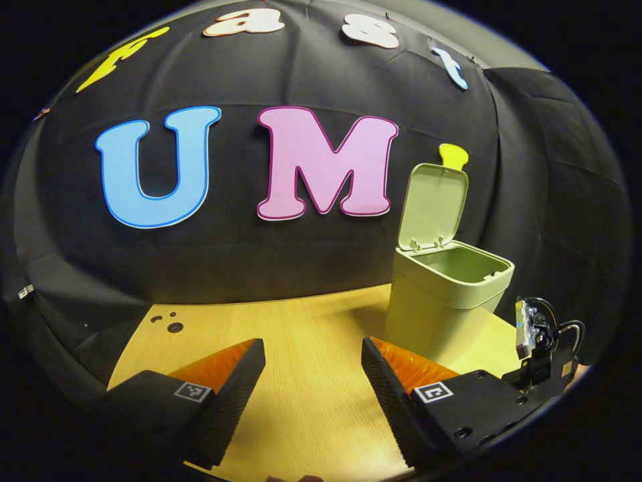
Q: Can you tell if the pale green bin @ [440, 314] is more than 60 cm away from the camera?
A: no
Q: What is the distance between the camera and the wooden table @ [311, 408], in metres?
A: 0.273 m
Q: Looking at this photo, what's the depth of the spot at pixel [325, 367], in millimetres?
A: 384 mm
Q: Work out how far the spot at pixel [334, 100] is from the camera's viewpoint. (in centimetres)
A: 38.6 cm
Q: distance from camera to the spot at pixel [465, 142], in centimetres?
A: 52.1 cm
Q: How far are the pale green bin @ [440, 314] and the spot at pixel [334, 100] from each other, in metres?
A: 0.524 m
